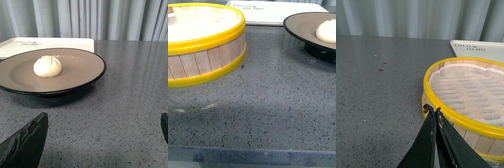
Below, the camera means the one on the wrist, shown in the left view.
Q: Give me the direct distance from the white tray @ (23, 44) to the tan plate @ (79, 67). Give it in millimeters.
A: Close to 387 millimeters.
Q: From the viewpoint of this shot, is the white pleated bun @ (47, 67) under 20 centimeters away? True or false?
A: False
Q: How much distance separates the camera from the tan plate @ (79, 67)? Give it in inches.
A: 13 inches.
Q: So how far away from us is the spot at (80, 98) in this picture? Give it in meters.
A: The depth is 0.27 meters.
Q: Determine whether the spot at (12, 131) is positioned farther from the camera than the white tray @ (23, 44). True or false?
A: False
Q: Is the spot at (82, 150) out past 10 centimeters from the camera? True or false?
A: True
